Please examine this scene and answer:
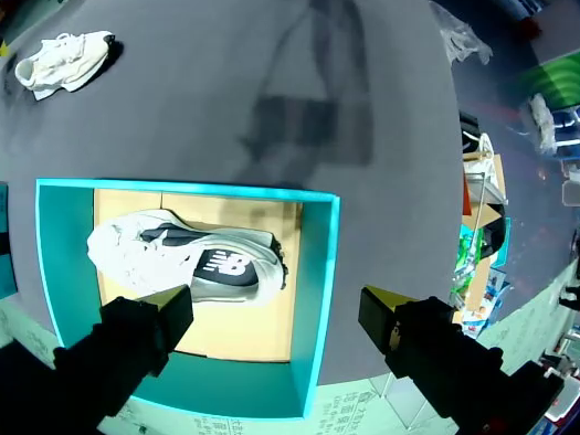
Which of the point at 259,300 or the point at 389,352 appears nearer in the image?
the point at 389,352

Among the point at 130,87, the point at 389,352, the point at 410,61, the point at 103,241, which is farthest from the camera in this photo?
the point at 410,61

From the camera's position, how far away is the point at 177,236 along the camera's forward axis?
25.1 centimetres

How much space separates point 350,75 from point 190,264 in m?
0.375

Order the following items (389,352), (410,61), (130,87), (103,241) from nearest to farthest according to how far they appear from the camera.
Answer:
(389,352), (103,241), (130,87), (410,61)

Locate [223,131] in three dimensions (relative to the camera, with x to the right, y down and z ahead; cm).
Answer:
(-9.9, -12.7, 32.1)

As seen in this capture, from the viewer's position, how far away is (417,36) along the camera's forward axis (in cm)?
34.5

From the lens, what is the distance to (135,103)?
29.6 cm

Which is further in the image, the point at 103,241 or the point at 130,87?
the point at 130,87

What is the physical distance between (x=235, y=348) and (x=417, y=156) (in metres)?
0.459

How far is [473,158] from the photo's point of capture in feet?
2.599

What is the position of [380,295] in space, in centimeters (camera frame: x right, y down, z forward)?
(4.0, 3.5, 9.5)

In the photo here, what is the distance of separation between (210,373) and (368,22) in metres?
0.707

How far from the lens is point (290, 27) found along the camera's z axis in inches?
12.39

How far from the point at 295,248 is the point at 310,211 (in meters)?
0.082

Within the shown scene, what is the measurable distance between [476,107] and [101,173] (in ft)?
6.988

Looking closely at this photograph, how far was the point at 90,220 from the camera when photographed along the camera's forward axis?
0.950ft

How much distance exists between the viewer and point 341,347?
0.378 metres

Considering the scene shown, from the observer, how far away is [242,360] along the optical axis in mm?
347

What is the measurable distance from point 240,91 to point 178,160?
0.470 feet

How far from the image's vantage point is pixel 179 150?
31.5 centimetres

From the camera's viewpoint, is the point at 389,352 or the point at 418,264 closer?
the point at 389,352

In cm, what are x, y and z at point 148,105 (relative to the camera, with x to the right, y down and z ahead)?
(-23.3, -18.1, 30.0)
